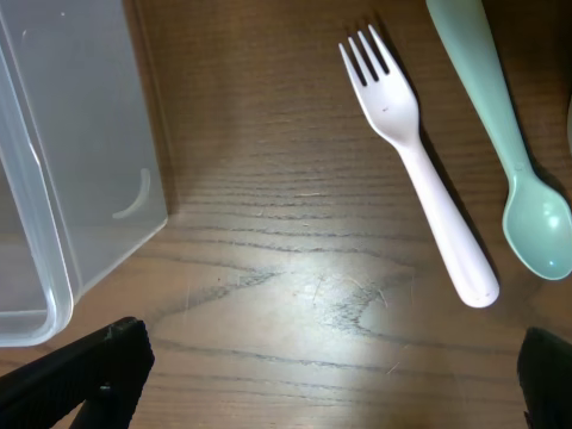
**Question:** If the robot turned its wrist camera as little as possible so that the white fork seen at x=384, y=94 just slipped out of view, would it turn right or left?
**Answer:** left

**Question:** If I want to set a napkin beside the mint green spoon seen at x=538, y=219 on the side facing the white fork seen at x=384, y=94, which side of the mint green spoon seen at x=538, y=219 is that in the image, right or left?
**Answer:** left

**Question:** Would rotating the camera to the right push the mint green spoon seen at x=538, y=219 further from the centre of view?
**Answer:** no

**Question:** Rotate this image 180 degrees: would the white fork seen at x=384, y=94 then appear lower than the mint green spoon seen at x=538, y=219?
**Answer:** yes

